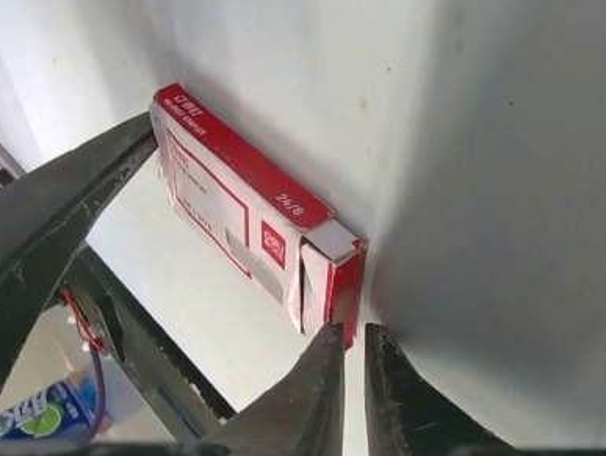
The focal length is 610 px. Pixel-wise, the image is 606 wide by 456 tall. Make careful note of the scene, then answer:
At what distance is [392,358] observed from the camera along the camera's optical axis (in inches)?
4.38

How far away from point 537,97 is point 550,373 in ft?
0.162

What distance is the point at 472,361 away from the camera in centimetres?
12.1

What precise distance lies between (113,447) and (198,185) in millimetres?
136

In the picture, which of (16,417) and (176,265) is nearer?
(176,265)

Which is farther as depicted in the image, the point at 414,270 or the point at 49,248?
the point at 49,248

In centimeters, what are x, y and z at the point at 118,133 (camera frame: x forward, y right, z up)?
(18.8, -5.4, 2.8)

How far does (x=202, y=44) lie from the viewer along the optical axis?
0.524ft

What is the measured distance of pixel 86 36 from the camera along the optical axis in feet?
0.763

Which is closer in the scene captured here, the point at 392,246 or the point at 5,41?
the point at 392,246

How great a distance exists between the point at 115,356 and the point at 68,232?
1.012 feet

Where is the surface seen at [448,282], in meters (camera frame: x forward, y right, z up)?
(0.116, 0.028, -0.011)

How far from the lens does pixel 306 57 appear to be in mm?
125

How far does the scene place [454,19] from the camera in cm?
9.0

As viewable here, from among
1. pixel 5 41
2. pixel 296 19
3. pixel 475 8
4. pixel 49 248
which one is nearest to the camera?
pixel 475 8

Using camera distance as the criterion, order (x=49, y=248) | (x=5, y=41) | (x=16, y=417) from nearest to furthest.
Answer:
(x=49, y=248), (x=5, y=41), (x=16, y=417)

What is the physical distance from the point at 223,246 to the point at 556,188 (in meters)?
0.105

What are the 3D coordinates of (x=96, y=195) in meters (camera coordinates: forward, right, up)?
(0.165, -0.053, 0.008)

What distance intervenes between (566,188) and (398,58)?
0.118 feet

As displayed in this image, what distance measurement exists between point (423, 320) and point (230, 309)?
115 millimetres

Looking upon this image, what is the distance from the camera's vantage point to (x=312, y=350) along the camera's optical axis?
0.120m

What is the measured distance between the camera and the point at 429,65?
0.098 meters

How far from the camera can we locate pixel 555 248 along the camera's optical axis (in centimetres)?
9.1
